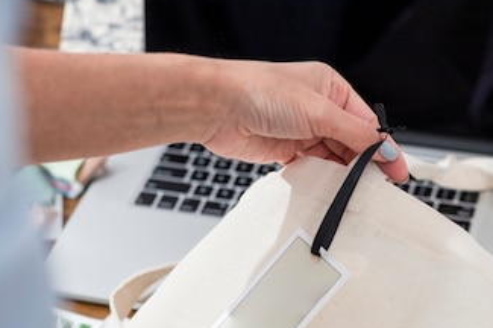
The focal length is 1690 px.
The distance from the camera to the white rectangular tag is 103 centimetres.
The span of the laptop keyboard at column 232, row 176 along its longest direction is 26 centimetres.
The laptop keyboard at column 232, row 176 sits 132 centimetres from the camera.
